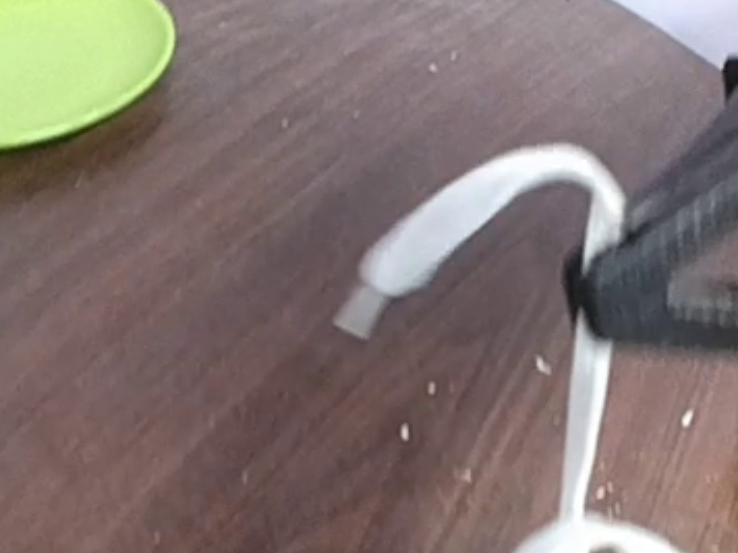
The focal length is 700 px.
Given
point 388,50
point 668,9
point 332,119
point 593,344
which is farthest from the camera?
point 668,9

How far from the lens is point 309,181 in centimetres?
30.2

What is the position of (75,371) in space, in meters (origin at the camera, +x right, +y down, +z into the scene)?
(-0.099, 0.029, 0.220)

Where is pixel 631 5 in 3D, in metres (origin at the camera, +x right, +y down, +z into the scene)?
(0.228, -0.253, 0.573)

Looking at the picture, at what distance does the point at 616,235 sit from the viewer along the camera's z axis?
0.381 feet

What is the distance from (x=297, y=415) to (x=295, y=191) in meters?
0.106

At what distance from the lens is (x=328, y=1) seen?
1.339 ft

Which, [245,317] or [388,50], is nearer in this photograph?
[245,317]

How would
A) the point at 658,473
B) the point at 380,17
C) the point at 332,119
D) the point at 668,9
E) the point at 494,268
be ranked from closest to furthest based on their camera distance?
1. the point at 658,473
2. the point at 494,268
3. the point at 332,119
4. the point at 380,17
5. the point at 668,9

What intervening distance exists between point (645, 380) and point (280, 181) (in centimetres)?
17.6

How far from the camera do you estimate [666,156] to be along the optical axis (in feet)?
1.283

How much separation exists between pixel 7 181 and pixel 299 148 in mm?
129

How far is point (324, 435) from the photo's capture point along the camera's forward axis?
0.741ft

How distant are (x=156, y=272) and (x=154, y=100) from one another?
10.5 centimetres

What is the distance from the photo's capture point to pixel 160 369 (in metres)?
0.228

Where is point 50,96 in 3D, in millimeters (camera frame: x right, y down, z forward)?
(-147, -86, 295)

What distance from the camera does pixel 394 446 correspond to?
0.229 metres

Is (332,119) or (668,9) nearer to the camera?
(332,119)

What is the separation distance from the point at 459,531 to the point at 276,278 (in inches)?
4.51

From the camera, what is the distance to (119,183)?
0.277 meters

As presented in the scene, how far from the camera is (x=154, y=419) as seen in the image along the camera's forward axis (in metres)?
0.216

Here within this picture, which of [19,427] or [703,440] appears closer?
[19,427]

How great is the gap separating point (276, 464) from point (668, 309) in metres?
0.142
